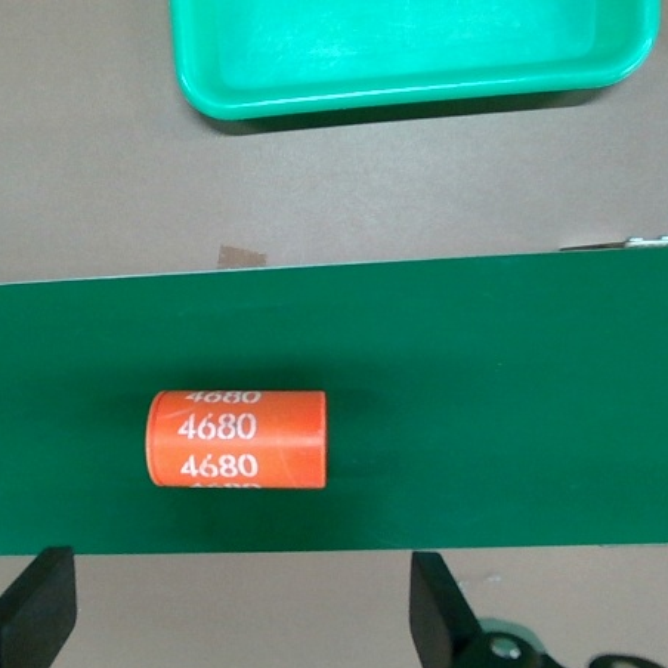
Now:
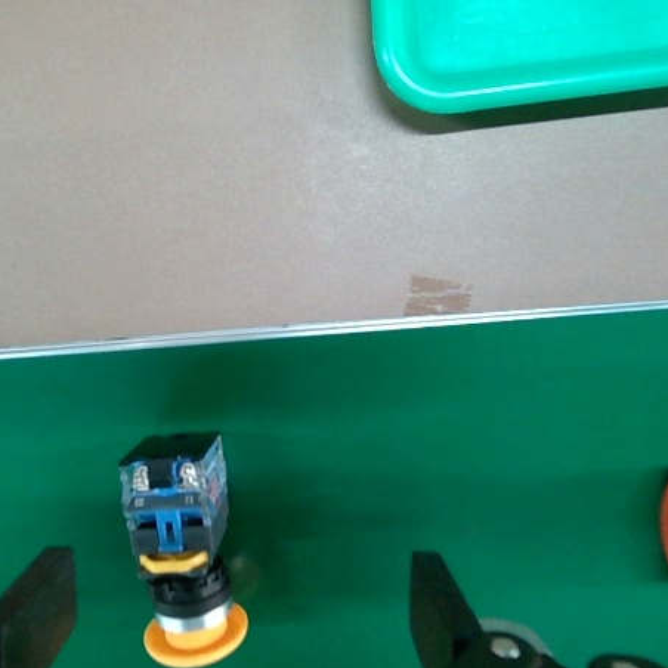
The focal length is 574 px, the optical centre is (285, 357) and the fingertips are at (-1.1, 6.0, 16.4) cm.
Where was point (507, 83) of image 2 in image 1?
[279, 98]
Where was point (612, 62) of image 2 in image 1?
[360, 85]
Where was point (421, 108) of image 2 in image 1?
[210, 116]
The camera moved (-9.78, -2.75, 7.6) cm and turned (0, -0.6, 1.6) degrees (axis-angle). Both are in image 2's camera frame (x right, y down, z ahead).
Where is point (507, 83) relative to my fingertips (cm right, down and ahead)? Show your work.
In image 1: (279, 98)
Lens distortion: small
Corrected for the turn = (279, 98) rotated by (0, 0.6, -1.6) degrees = (278, 98)
Parallax in x = 278 - 507 = -229 px
Pixels from centre = 278 - 285 = -7 px
Depth = (focal length × move right - pixels from centre × move ahead) / parallax = (574 × (-9.78) - (-7) × 7.6) / (-229) = (-5613.72 - (-53.2)) / (-229) = -5560.52 / (-229) = 24.3 cm
Right of the camera = (x - centre x) × depth / focal length = (507 - 285) × 24.3 / 574 = 9.4 cm
Down from the camera = (y - centre y) × depth / focal length = (83 - 357) × 24.3 / 574 = -11.6 cm
From the fingertips = (right, down, depth) - fingertips = (9.4, -11.6, 24.3) - (-1.1, 6.0, 16.4) = (10.5, -17.6, 7.9) cm
If I closed now, would that point be between the fingertips? no
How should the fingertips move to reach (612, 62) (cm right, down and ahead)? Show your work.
In image 1: (360, 85)
Lens distortion: small
Corrected for the turn = (360, 85) rotated by (0, 0.6, -1.6) degrees = (358, 83)
Parallax in x = 358 - 612 = -254 px
Pixels from centre = 358 - 285 = 73 px
Depth = (focal length × move right - pixels from centre × move ahead) / parallax = (574 × (-9.78) - 73 × 7.6) / (-254) = (-5613.72 - 554.8) / (-254) = -6168.52 / (-254) = 24.3 cm
Right of the camera ≈ 14.0 cm
Down from the camera ≈ -12.6 cm
From the fingertips = (right, down, depth) - fingertips = (14.0, -12.6, 24.3) - (-1.1, 6.0, 16.4) = (15.1, -18.6, 7.9) cm
If I closed now, would that point be between the fingertips? no
